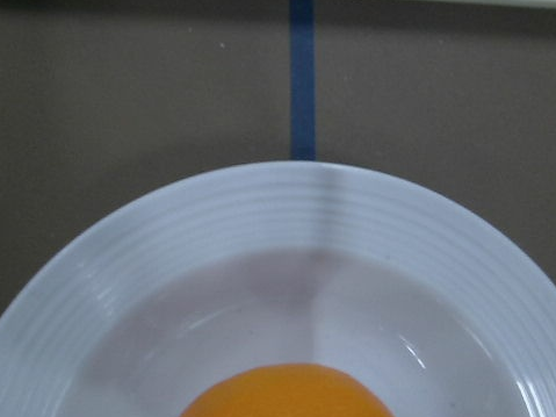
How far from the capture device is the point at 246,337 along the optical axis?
0.196 metres

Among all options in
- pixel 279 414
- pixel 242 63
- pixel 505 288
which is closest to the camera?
pixel 279 414

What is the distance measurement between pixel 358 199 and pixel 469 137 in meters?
0.068

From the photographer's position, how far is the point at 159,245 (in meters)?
0.180

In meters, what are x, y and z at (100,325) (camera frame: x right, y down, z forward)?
(-0.060, 0.039, 0.178)

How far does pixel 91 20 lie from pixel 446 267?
0.163m

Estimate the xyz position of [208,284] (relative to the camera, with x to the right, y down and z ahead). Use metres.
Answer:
(-0.024, 0.026, 0.188)

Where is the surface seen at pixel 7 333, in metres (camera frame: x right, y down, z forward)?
(-0.088, 0.041, 0.171)

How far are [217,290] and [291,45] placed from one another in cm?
10.2

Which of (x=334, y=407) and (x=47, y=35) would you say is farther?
(x=47, y=35)

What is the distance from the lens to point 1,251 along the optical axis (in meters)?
0.199

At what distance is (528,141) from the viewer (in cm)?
22.5

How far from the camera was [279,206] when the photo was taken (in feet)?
0.602

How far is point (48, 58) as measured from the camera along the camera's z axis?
20.6cm

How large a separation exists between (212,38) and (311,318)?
0.116 m

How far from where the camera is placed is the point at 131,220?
176mm

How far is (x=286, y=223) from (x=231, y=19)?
0.293 feet

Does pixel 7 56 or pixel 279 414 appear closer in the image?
pixel 279 414

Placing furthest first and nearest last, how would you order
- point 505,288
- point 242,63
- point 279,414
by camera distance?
point 242,63, point 505,288, point 279,414

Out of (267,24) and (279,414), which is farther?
(267,24)

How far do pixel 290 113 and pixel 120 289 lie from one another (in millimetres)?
95

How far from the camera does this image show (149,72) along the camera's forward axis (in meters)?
0.210

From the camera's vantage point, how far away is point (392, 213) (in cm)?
18.6
